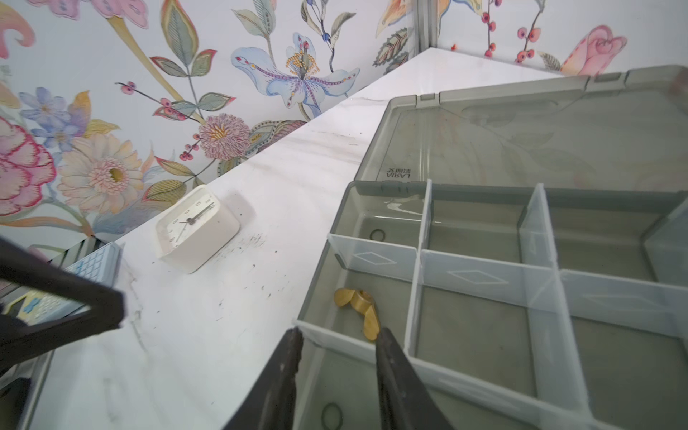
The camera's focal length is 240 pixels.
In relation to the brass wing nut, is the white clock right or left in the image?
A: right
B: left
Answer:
B
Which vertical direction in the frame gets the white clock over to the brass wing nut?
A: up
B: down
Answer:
B
